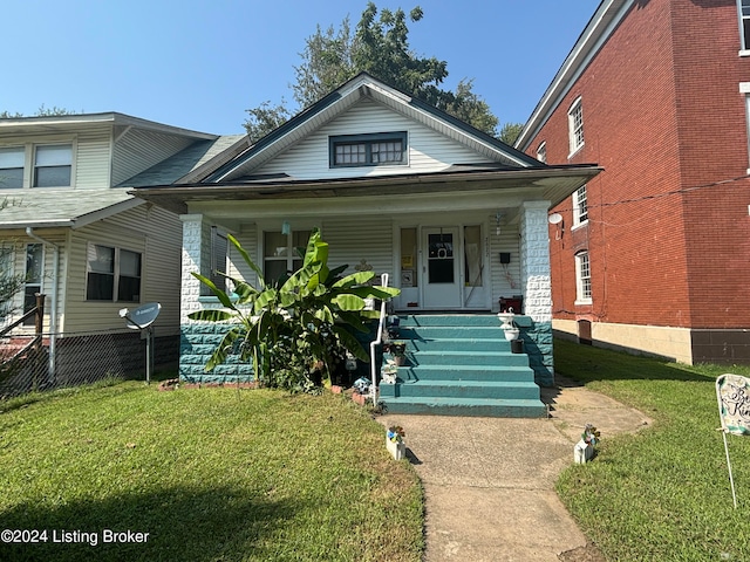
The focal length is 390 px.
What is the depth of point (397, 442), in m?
4.051
